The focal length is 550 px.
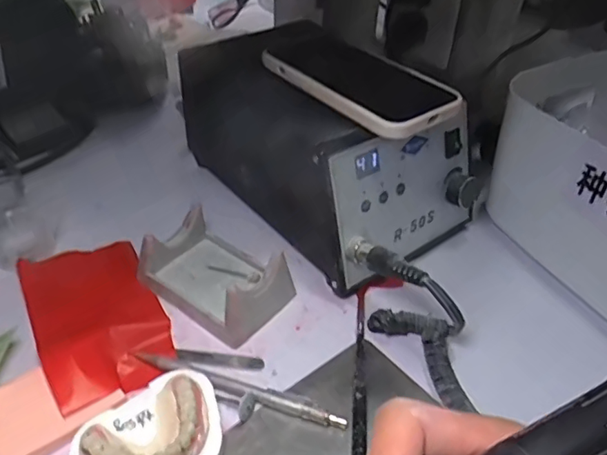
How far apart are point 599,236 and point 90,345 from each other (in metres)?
0.334

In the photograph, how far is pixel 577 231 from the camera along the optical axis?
376mm

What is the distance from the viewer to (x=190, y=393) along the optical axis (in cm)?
29.6

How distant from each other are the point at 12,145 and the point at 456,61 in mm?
438

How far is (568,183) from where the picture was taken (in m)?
0.373

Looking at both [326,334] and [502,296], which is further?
[502,296]

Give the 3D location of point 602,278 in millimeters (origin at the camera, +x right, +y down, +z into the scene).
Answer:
(203, 35, 371)

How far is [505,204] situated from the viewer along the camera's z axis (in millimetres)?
433

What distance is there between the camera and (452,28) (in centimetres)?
53.5

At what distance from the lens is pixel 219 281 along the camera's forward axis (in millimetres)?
393

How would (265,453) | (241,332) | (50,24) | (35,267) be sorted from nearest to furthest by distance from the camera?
1. (265,453)
2. (241,332)
3. (35,267)
4. (50,24)

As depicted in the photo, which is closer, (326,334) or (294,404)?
(294,404)

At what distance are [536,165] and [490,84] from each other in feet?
0.814

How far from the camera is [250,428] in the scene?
31.6cm

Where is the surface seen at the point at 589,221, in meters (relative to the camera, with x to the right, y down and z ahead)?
(0.191, -0.004, 0.365)

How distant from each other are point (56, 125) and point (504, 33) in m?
0.491

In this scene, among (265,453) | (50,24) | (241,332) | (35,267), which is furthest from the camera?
(50,24)

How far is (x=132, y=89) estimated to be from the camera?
1.929ft

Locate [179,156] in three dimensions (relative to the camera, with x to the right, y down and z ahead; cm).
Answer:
(-11.8, -6.7, 51.9)

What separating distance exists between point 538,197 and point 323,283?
170 mm

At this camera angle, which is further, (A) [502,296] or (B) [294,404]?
(A) [502,296]

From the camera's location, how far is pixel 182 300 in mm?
377

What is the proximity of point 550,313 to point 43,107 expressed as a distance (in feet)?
1.579
